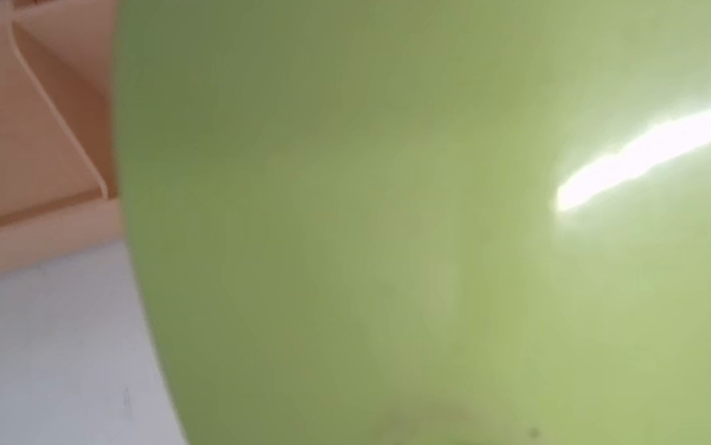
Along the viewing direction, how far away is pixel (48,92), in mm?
269 mm
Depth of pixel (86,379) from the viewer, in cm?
32.0 cm
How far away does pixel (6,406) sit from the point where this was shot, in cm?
32.4 cm
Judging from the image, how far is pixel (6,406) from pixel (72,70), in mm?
170 mm
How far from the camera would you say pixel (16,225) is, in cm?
29.6 cm
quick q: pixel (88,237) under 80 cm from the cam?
yes
